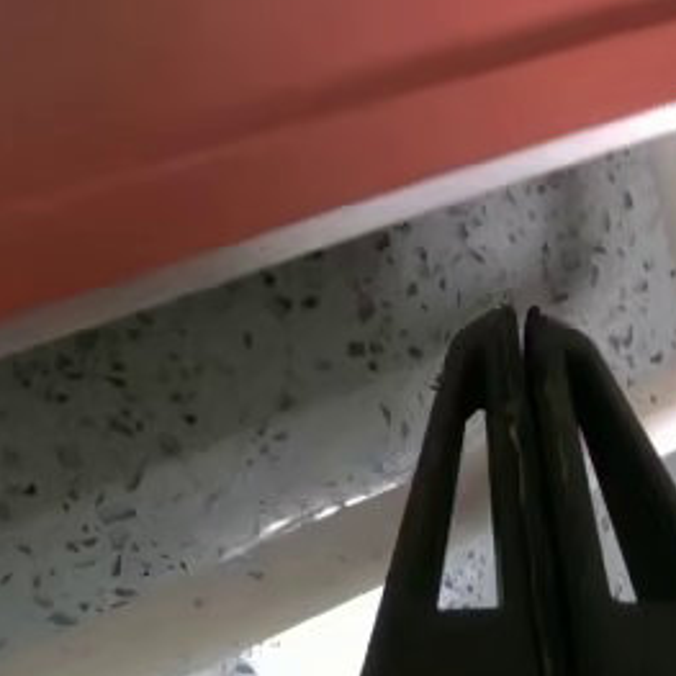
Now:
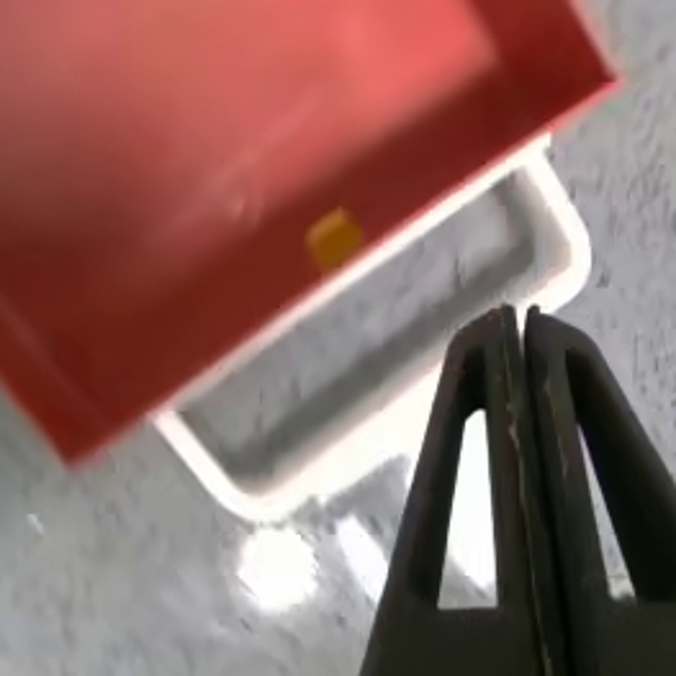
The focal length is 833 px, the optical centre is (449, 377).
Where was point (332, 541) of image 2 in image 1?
out of view
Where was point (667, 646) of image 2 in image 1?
on the gripper
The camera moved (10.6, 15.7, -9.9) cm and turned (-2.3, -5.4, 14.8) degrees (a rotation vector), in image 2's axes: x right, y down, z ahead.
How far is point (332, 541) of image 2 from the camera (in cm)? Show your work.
Match in image 1: out of view, so can't triangulate
Estimated depth ~ 29.7 cm
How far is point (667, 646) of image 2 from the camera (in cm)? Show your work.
Match in image 1: it moves with the camera, so can't triangulate
Estimated depth ~ 7.4 cm
